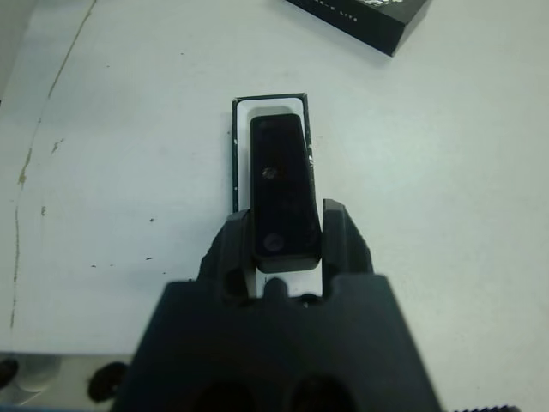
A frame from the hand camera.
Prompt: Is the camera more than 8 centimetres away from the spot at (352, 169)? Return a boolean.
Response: true

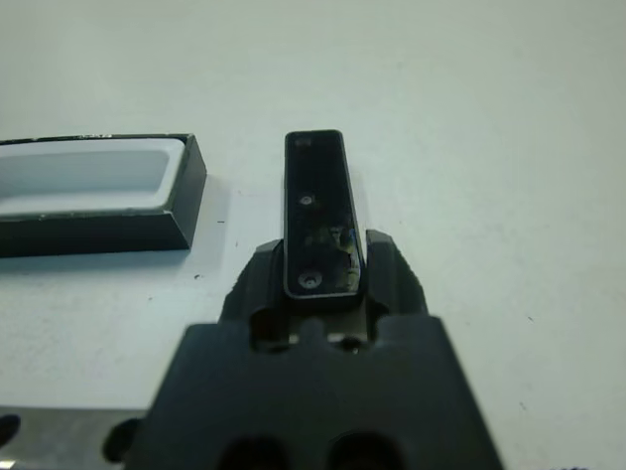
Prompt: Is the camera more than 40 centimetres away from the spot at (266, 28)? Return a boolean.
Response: false

